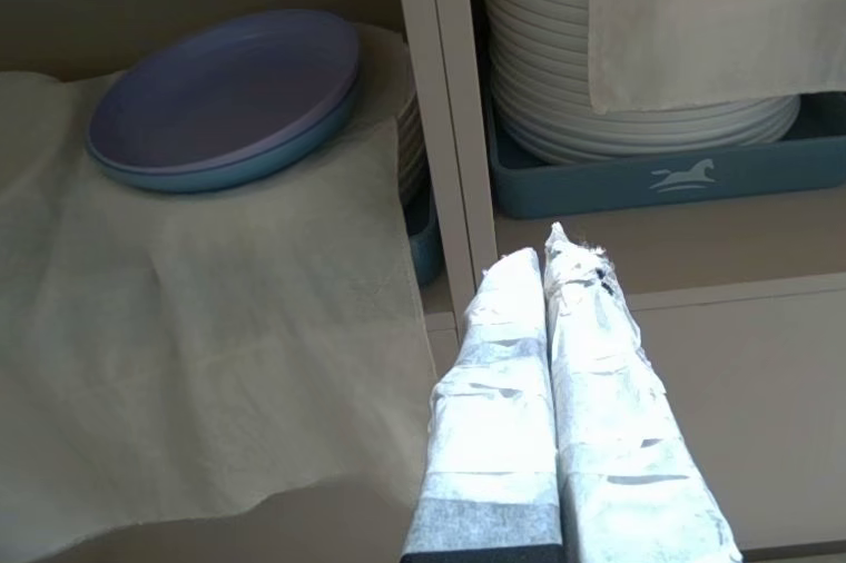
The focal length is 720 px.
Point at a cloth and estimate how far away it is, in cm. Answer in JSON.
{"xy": [121, 356], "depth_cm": 45.7}
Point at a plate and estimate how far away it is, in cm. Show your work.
Location: (226, 95)
Edge pixels: (90, 152), (357, 41)
Apparent size = √((357 - 90)² + (152 - 41)²) = 289 px
Actual size ≈ 18.9 cm
Depth = focal length × actual size / apparent size = 720 × 18.9 / 289 = 47.1 cm
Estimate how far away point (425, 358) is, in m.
0.46
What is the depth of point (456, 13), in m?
0.33
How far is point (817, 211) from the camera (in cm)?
48.2
